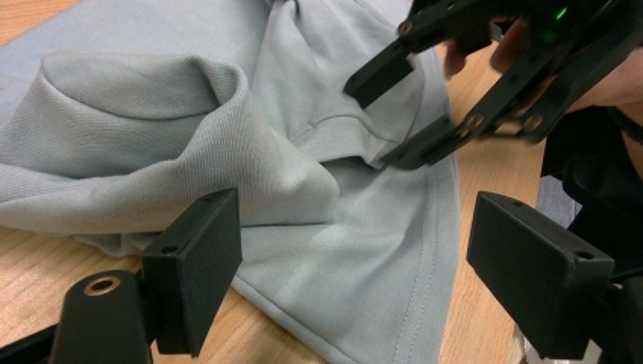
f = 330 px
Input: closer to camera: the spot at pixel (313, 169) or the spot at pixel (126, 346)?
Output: The spot at pixel (126, 346).
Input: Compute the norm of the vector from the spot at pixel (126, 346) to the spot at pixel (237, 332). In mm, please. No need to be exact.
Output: 89 millimetres.
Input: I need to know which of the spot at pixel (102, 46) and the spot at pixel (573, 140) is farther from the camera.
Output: The spot at pixel (573, 140).
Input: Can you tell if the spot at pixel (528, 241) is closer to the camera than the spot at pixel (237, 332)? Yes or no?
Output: Yes.
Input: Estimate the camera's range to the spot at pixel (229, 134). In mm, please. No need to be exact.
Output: 88 millimetres.
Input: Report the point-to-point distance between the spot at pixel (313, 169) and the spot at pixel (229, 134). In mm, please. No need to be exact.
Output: 46 millimetres.
